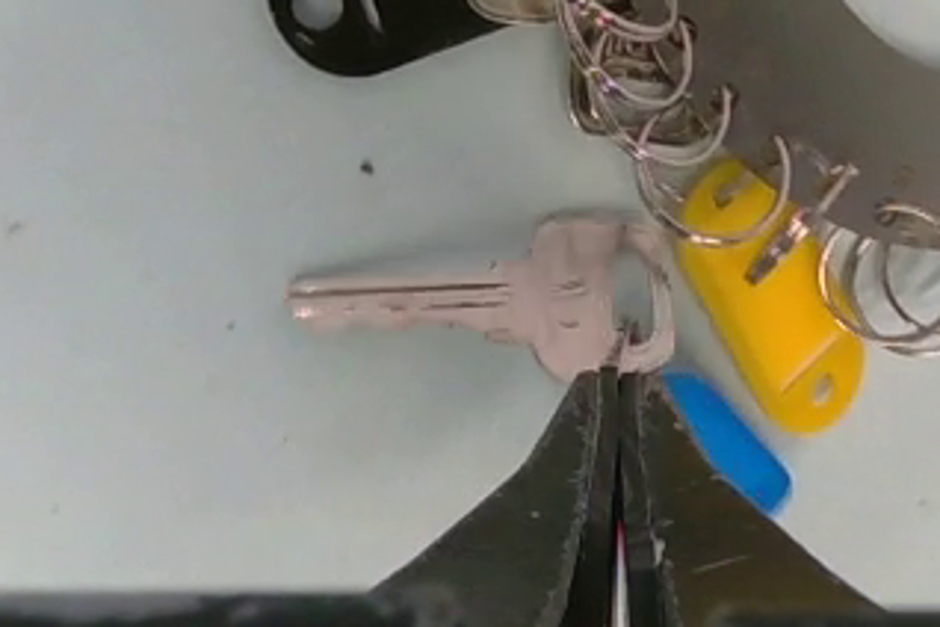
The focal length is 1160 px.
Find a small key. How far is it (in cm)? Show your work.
Position in the image: (545, 303)
Opposite edges: (307, 322), (669, 290)
Apparent span = sqrt((669 - 307)^2 + (322 - 290)^2) = 363 px
True span ≈ 5.2 cm
Distance from the camera = focal length * true span / apparent span = 1160 * 5.2 / 363 = 16.6 cm
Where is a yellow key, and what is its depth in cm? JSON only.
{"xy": [802, 365], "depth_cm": 18.5}
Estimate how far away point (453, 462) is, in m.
0.175
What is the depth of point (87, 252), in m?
0.148
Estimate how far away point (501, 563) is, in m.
0.086
